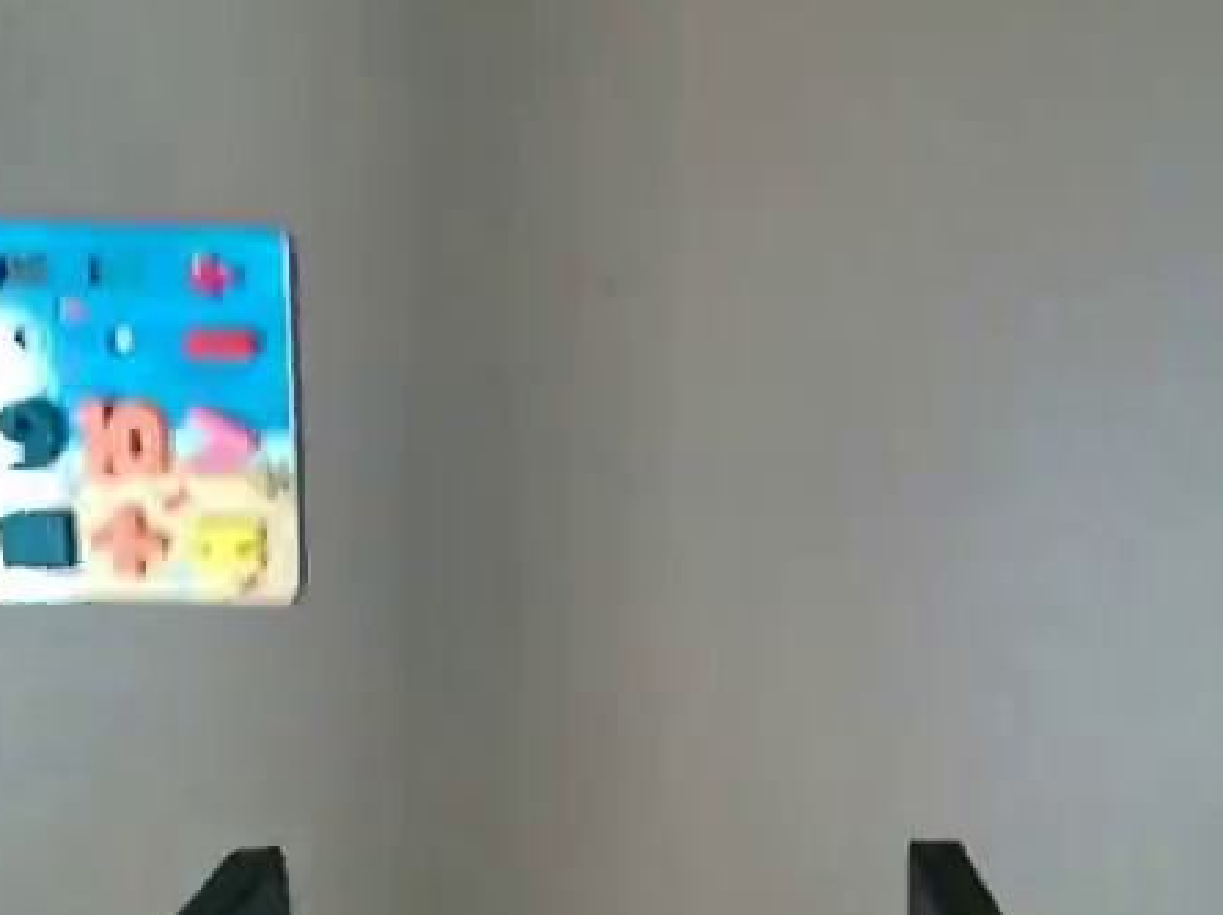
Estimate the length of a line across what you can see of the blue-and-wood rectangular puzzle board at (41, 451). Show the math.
Physical size ≈ 18.3 cm
Opposite edges: (40, 601), (44, 221)
Size in pixels = sqrt((44 - 40)^2 + (601 - 221)^2) = 380 px
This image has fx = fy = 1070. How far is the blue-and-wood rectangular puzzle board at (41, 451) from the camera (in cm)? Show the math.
Depth = focal length * physical size / size in pixels = 1070 * 18.3 / 380 = 51.5 cm
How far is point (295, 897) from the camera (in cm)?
54.8
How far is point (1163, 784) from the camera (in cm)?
53.4
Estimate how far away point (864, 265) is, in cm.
49.6
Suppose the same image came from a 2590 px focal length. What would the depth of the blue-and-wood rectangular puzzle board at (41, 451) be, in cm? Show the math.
Depth = focal length * physical size / size in pixels = 2590 * 18.3 / 380 = 124.7 cm
